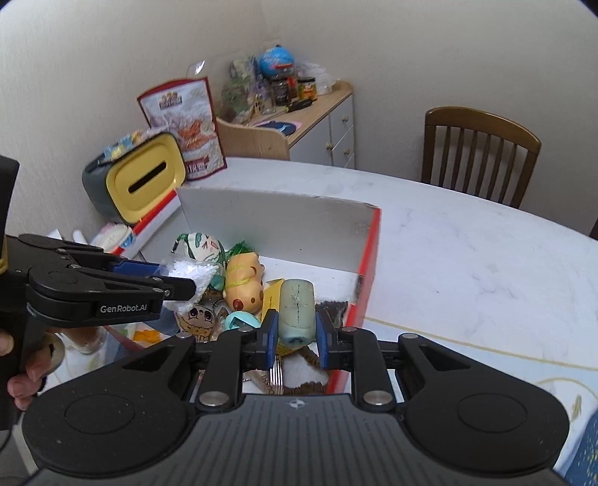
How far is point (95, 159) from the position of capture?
44.8 centimetres

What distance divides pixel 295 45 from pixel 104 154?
0.870 meters

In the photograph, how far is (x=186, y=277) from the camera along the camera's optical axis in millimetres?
223

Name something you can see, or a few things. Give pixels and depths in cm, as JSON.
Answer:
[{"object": "pale green cylinder", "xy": [296, 312], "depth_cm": 14.3}, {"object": "white marble table", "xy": [486, 269], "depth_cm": 32.4}, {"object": "yellow pig toy", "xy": [245, 286], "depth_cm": 30.7}]

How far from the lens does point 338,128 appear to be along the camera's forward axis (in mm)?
895

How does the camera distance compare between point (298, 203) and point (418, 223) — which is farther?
point (418, 223)

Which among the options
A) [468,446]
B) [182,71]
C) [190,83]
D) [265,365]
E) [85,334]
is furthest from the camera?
[182,71]

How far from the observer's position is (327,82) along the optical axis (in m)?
0.890

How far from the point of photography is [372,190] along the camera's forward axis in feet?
1.572

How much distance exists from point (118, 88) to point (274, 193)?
21.27 inches

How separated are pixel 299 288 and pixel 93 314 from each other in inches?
4.45

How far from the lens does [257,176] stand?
56.5cm

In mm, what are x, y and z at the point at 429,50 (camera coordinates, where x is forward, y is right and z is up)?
(719, 475, 707)

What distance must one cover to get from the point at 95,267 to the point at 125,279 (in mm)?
68

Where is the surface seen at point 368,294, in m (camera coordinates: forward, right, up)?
(0.292, 0.078, -0.048)

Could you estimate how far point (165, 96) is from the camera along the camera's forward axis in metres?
0.465

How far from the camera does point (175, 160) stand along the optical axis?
1.695 feet

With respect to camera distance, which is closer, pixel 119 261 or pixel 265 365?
pixel 265 365
